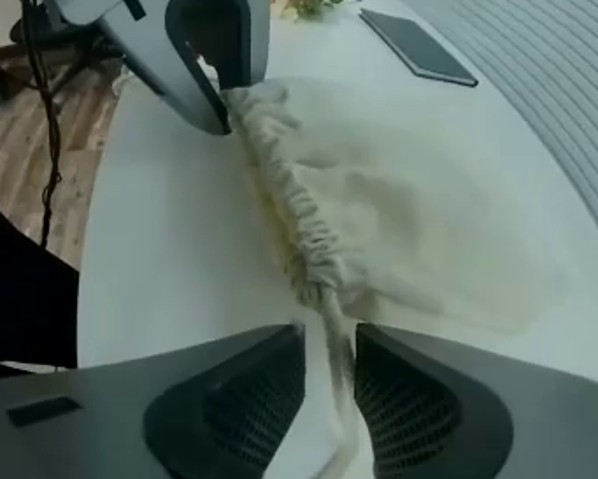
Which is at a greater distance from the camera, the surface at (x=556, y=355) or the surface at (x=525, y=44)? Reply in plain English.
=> Farther: the surface at (x=525, y=44)
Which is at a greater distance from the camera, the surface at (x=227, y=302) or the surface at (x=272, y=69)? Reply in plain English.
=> Farther: the surface at (x=272, y=69)
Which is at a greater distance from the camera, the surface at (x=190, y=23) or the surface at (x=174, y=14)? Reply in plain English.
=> Farther: the surface at (x=190, y=23)
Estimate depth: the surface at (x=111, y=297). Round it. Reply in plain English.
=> 13 centimetres.
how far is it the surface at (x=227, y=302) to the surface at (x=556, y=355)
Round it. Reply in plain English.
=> It's about 28 centimetres.
